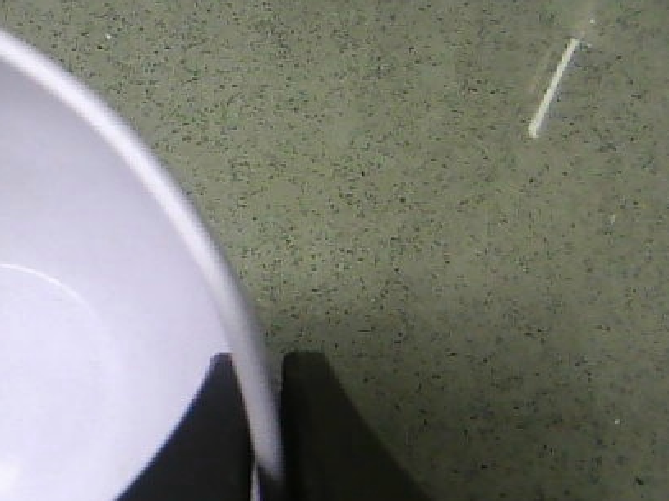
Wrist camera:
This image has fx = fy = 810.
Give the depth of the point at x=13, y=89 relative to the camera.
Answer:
~13.2 cm
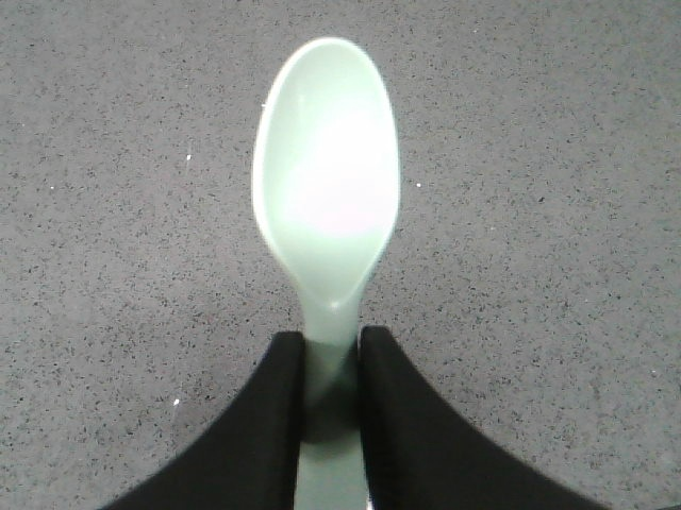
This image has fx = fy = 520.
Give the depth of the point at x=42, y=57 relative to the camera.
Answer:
~49.5 cm
